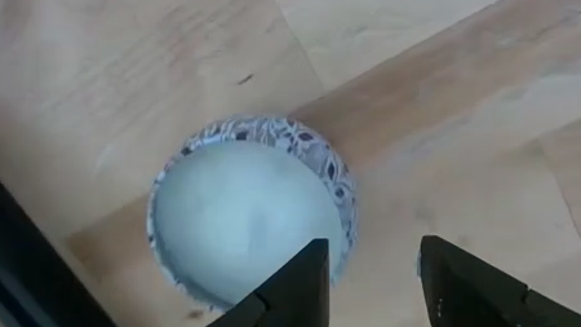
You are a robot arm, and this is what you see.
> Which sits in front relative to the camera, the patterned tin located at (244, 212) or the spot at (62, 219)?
patterned tin located at (244, 212)
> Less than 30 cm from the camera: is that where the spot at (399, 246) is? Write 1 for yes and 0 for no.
1
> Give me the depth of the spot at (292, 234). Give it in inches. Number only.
5.0
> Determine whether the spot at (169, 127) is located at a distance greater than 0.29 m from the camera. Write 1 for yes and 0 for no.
0
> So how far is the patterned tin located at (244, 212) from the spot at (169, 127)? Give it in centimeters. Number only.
5.3
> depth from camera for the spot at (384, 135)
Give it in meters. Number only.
0.146
